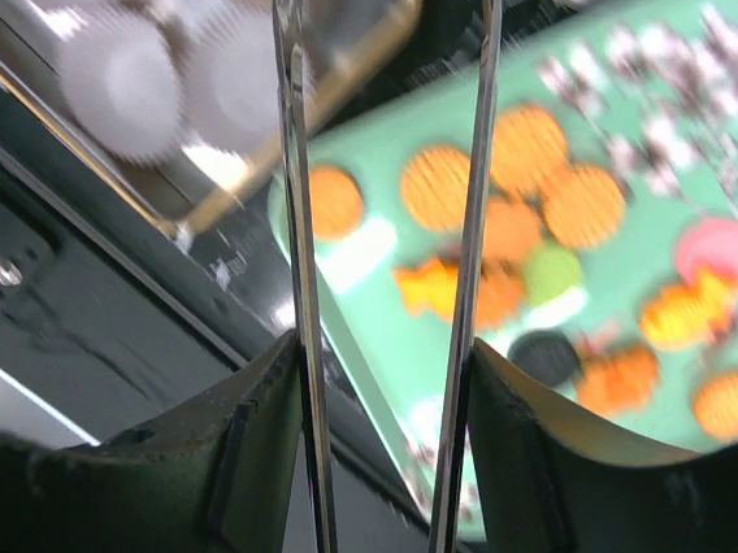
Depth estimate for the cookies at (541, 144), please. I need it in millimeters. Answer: 286 mm
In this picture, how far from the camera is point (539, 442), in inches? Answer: 2.9 in
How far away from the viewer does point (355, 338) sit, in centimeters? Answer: 34.7 cm
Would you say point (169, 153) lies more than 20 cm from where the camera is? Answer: yes
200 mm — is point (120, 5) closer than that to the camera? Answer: no
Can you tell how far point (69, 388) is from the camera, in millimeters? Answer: 373 mm
